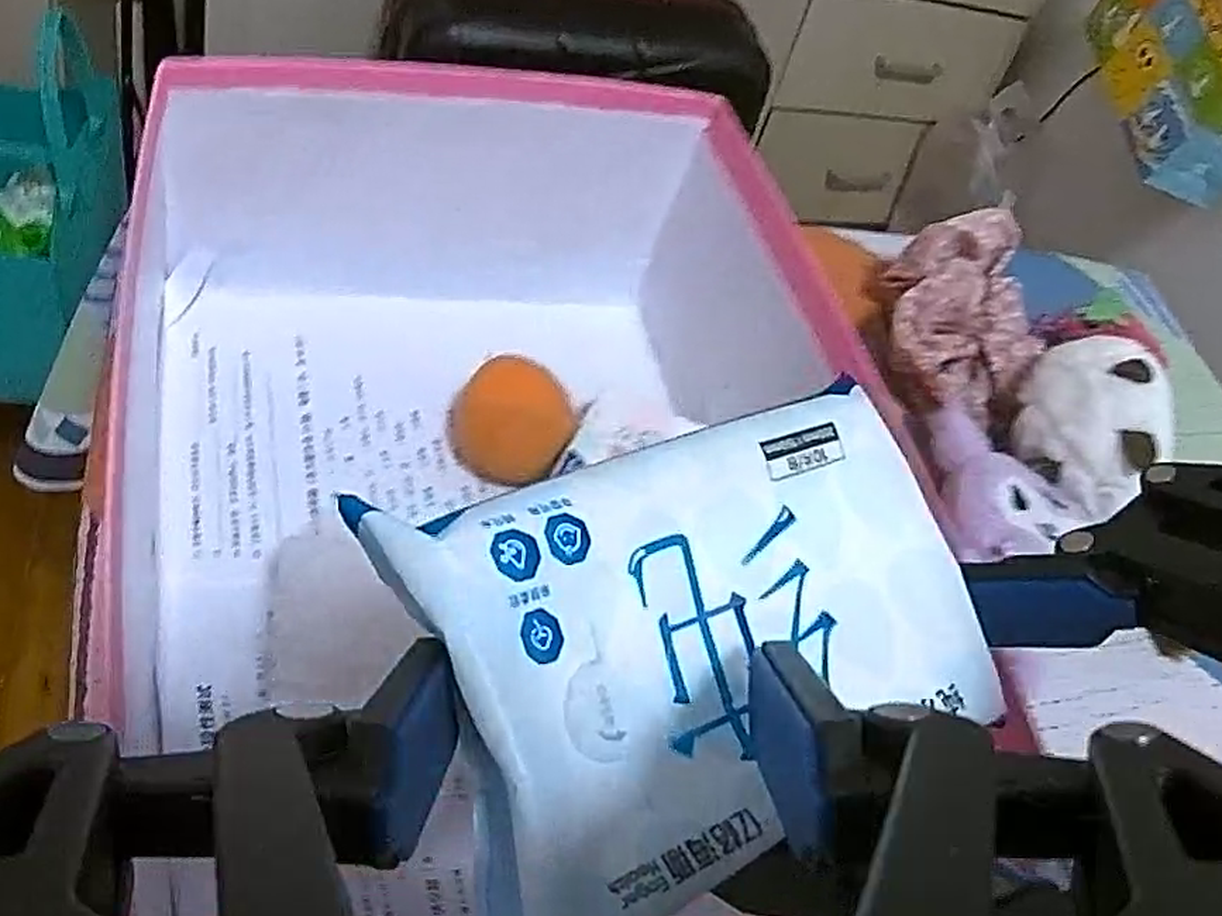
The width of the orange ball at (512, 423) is four centimetres.
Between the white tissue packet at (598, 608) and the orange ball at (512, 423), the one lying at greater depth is the orange ball.
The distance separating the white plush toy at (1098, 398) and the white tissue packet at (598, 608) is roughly thirty-two centimetres.
